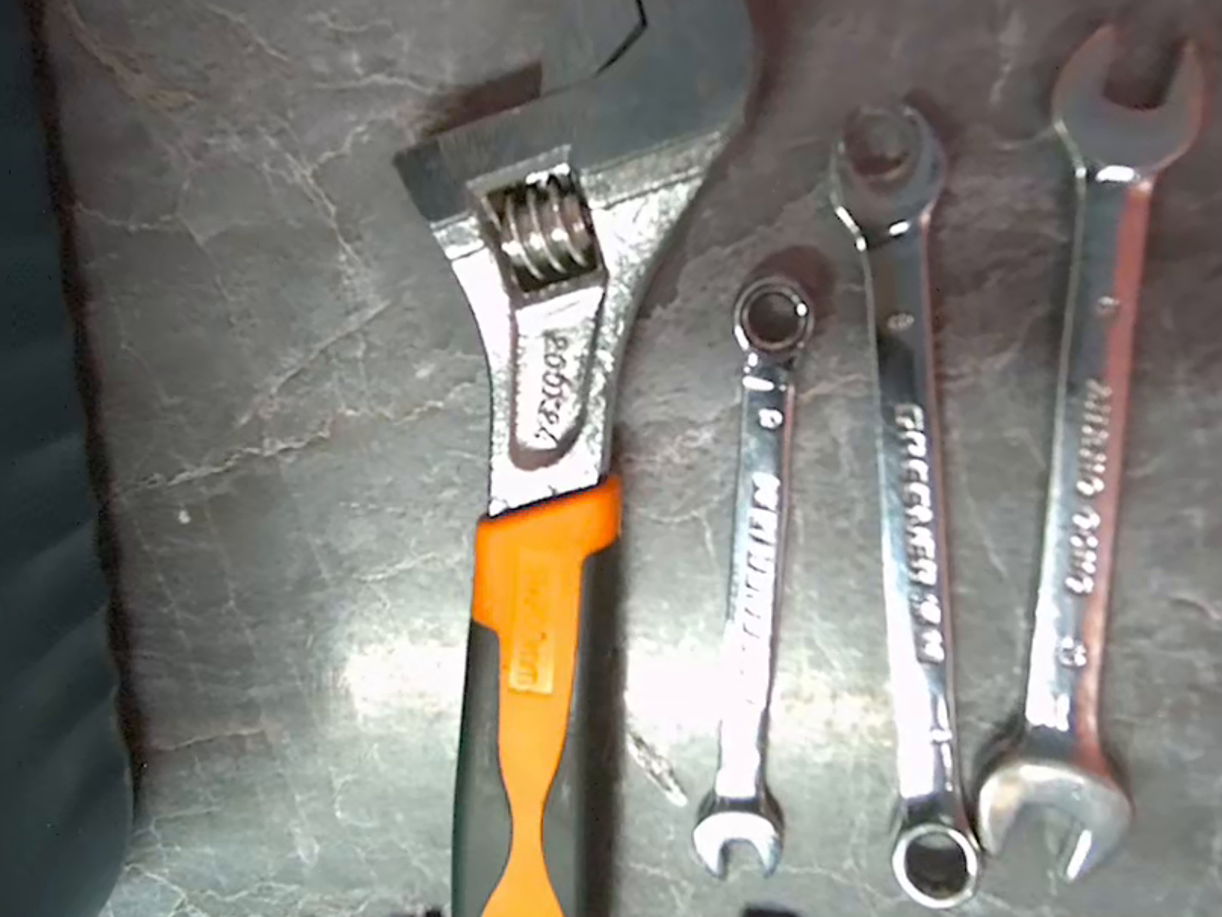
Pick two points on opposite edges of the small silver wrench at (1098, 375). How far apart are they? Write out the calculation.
Actual size: about 10.2 cm
Edges: (1053, 812), (1126, 106)
Size in pixels = sqrt((1126 - 1053)^2 + (812 - 106)^2) = 710 px
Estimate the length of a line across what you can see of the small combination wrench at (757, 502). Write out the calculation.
Actual size: about 9.3 cm
Edges: (738, 844), (770, 272)
Size in pixels = sqrt((770 - 738)^2 + (844 - 272)^2) = 573 px
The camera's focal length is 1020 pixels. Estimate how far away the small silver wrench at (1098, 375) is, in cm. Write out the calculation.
Depth = focal length * actual size / size in pixels = 1020 * 10.2 / 710 = 14.7 cm
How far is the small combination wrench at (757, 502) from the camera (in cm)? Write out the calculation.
Depth = focal length * actual size / size in pixels = 1020 * 9.3 / 573 = 16.6 cm
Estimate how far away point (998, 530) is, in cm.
16.1
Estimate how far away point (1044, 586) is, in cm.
15.9
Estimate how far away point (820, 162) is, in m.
0.15
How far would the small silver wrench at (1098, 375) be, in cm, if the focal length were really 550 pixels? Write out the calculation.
Depth = focal length * actual size / size in pixels = 550 * 10.2 / 710 = 7.9 cm
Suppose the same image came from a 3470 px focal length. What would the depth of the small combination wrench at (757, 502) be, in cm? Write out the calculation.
Depth = focal length * actual size / size in pixels = 3470 * 9.3 / 573 = 56.3 cm
